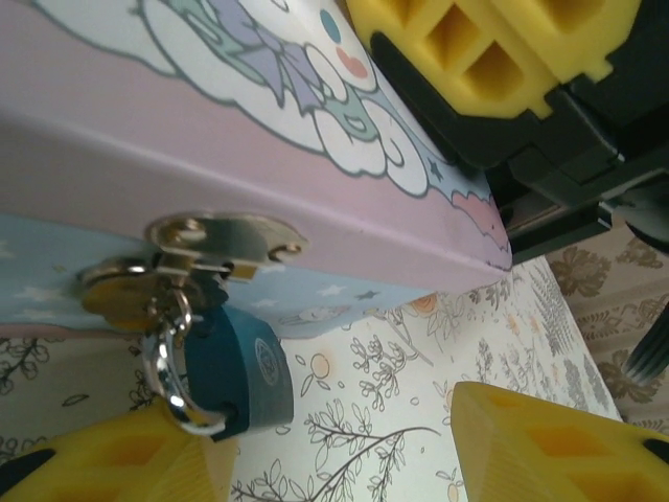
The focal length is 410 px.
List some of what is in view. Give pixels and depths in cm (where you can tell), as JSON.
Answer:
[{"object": "brass hasp", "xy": [225, 236], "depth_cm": 5.2}, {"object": "key", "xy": [117, 298], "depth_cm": 6.3}, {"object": "padlock", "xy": [246, 370], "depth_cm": 7.5}, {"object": "steel ring", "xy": [167, 366]}]

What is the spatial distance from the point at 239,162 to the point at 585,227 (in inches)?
3.61

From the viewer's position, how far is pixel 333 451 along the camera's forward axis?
0.13 meters

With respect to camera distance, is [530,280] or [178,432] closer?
[178,432]

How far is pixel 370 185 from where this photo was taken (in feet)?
0.21

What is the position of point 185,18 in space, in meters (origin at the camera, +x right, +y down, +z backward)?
(-0.018, -0.028, -0.049)

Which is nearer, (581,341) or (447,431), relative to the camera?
(447,431)

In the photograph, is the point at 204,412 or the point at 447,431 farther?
the point at 447,431

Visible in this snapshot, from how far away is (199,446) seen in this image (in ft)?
0.23

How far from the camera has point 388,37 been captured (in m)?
0.08

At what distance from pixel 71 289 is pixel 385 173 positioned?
0.06 meters

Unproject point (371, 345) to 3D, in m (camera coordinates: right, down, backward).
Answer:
(0.014, 0.040, -0.172)

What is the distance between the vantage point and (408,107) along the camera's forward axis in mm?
91

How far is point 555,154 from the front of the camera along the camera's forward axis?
0.08 m

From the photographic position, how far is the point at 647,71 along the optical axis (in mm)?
66

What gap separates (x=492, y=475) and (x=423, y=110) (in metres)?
0.07

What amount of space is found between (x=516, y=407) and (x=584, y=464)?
0.02 meters

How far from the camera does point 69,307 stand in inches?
2.85
